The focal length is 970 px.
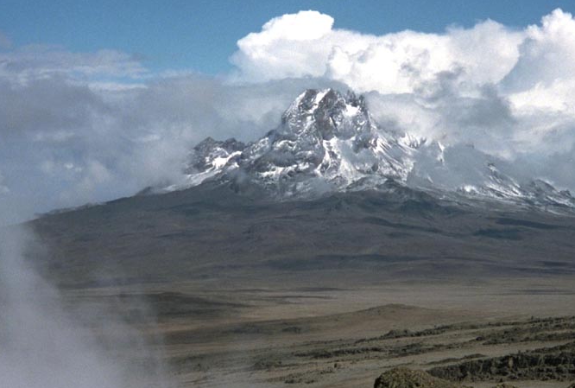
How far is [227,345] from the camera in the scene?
73.8m

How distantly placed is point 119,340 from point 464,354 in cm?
3318

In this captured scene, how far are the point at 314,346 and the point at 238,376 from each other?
13756 millimetres

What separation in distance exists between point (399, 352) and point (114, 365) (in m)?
18.2

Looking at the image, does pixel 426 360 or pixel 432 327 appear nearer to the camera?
pixel 426 360

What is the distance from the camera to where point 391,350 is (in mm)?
57036

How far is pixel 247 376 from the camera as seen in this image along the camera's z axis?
52922 mm

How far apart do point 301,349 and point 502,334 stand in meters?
13.7

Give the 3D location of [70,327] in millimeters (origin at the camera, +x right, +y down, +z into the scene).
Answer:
(-15174, 9362, 69478)

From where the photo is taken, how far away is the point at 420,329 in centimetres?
7318

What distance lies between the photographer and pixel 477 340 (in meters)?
58.0

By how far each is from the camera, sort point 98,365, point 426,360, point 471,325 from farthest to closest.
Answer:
1. point 471,325
2. point 98,365
3. point 426,360

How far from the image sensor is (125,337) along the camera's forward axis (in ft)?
254

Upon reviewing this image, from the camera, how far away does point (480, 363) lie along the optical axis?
135ft

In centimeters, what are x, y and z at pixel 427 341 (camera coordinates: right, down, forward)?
(886, 935, 6080)

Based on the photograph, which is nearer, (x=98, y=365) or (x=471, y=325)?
(x=98, y=365)

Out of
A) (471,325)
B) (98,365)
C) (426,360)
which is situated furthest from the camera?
(471,325)

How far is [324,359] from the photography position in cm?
5697

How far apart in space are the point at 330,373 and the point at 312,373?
1256 millimetres

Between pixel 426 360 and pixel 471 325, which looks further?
pixel 471 325

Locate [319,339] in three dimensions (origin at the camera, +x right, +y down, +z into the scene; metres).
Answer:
(2.38, 10.96, 73.16)

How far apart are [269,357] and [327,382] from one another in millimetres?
16443

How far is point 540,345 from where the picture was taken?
49.5 metres
